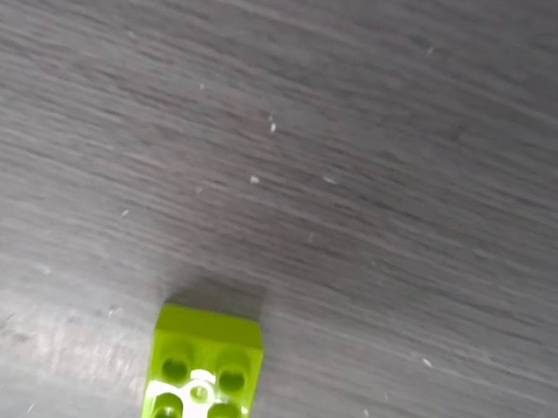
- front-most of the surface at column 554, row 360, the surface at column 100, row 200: the surface at column 100, row 200
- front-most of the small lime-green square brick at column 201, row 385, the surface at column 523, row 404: the small lime-green square brick at column 201, row 385
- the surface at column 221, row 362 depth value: 110 mm
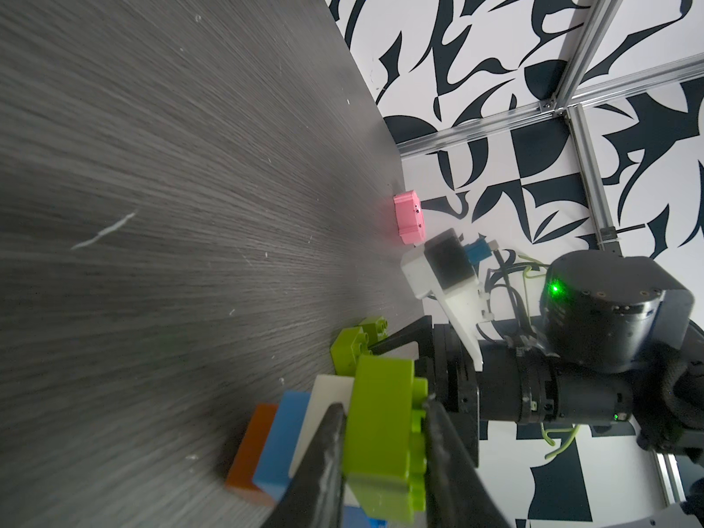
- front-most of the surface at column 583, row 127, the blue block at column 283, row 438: the blue block at column 283, row 438
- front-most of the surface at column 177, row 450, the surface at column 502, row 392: the surface at column 177, row 450
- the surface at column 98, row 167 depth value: 109 mm
